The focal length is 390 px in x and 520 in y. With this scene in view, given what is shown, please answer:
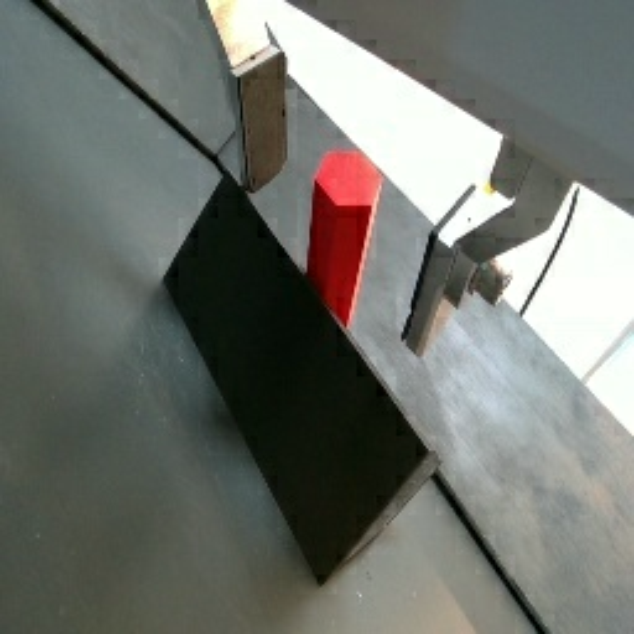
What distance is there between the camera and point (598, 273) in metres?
0.467

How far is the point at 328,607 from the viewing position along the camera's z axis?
12.0cm

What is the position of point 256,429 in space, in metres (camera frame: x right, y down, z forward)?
(-0.020, 0.030, 0.143)

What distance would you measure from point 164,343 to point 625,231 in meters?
0.543

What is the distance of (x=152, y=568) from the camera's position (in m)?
0.083

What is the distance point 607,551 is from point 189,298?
35.9 cm

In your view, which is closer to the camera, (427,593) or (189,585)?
(189,585)

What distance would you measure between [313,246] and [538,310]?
45.8cm

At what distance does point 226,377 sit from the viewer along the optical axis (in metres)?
0.153

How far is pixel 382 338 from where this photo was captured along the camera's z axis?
39.3 cm

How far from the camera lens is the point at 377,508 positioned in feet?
0.393

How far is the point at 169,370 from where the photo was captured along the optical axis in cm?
13.6

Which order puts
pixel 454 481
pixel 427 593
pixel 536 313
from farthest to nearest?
pixel 536 313
pixel 454 481
pixel 427 593

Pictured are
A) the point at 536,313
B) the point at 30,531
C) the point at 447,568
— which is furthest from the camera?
the point at 536,313

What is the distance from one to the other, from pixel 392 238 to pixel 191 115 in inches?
10.37

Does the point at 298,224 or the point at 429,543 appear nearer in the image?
the point at 429,543

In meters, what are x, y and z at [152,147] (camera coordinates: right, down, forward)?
(-0.128, -0.105, 0.314)

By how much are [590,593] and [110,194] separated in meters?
0.389

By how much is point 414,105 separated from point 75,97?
490mm

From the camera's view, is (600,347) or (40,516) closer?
(40,516)

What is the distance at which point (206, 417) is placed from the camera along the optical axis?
13.5 centimetres

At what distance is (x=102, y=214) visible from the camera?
0.564 ft

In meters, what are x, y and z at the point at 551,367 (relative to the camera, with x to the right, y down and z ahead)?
(0.251, 0.037, 0.400)
